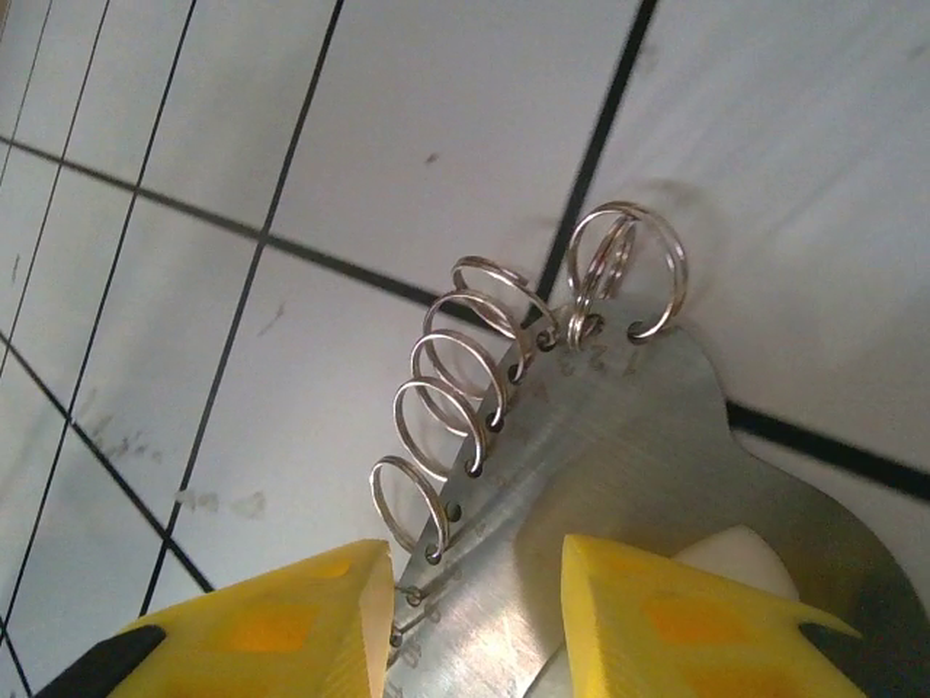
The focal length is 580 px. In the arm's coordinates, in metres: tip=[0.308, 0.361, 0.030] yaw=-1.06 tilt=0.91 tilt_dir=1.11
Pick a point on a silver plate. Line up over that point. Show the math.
Silver plate: pixel (615, 447)
Going straight down, the gripper lands at: (525, 558)
Offset right in the picture ≈ 0.019 m
Offset up in the picture ≈ 0.019 m
Picture right, in the arm's axes = (cos(yaw), sin(yaw)) = (cos(-1.06), sin(-1.06)) = (0.489, -0.872)
Picture up, in the arm's axes = (-sin(yaw), cos(yaw)) = (0.872, 0.489)
Move = offset right · picture right + offset up · picture up = 0.019 · (0.489, -0.872) + 0.019 · (0.872, 0.489) = (0.026, -0.007) m
Goal = tip + move = (0.308, 0.361) + (0.026, -0.007) = (0.334, 0.354) m
Distance to move = √(0.026² + (-0.007)²) = 0.027 m
Lined up before moving (within 0.02 m)? 0.027 ≥ 0.02, so no
